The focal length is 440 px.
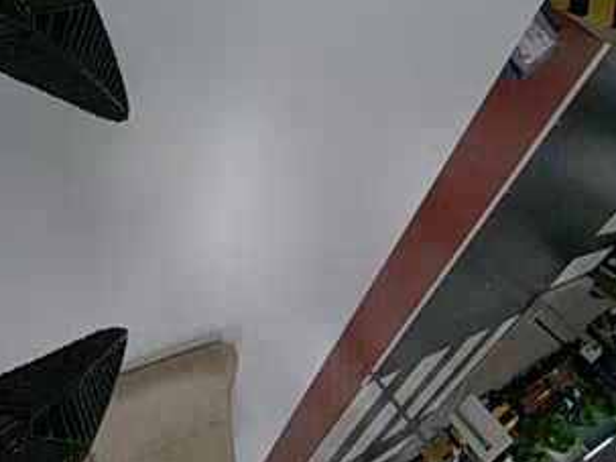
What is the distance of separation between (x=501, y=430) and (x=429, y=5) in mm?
7923

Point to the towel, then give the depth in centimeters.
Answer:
(177,410), 49.8 centimeters

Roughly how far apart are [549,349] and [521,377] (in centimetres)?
86.0

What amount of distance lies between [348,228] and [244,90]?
24.5 cm

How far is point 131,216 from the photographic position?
331mm

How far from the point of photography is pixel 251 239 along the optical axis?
1.410ft

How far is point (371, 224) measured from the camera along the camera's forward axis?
0.544 meters

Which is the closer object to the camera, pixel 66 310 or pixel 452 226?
pixel 66 310

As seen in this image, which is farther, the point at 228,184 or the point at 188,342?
the point at 188,342

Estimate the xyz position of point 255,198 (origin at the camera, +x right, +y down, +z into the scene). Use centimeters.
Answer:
(-4.8, -2.9, 39.6)

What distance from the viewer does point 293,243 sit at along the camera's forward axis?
0.475m

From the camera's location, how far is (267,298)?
0.515 metres

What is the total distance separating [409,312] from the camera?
338.3cm

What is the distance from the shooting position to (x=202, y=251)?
1.314 feet

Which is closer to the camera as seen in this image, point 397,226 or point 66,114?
point 66,114

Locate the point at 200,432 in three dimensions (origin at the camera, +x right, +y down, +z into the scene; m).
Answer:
(-0.136, 0.253, 0.551)

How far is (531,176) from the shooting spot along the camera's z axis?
306.7cm

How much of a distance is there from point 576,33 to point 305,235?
7.934 feet
